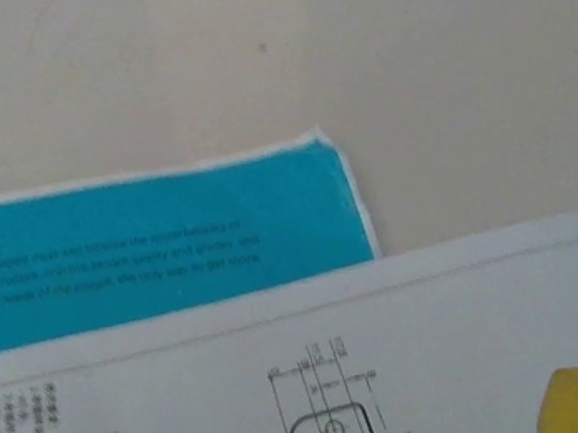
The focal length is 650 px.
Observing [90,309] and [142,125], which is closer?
[90,309]

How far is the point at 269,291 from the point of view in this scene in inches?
7.43

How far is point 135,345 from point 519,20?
187 millimetres

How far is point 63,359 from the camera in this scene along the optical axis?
0.175 meters

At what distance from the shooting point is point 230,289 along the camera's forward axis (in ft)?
0.620

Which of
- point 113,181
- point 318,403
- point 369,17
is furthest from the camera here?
point 369,17

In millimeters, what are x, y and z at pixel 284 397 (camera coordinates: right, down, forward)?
(-2, 46, 171)

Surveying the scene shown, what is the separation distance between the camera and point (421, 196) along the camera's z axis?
8.20 inches

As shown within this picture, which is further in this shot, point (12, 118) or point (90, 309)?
point (12, 118)

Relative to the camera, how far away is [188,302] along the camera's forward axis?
0.611 feet

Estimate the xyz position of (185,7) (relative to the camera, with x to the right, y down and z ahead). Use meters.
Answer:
(-0.043, -0.088, 0.265)

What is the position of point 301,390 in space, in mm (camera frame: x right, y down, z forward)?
(3, 44, 173)

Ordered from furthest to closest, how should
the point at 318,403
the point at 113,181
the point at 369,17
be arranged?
the point at 369,17 → the point at 113,181 → the point at 318,403

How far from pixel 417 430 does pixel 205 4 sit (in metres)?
0.184

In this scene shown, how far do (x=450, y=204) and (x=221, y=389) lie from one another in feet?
0.292

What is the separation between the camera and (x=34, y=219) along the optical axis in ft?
0.665

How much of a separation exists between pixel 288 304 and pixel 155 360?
0.040 metres

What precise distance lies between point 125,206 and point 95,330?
0.142ft

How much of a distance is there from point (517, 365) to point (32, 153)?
0.164 metres

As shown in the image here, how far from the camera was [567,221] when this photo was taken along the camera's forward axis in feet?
0.666

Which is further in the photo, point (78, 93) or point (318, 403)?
point (78, 93)

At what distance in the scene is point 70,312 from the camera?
0.603 ft

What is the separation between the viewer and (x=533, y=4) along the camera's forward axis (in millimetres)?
261
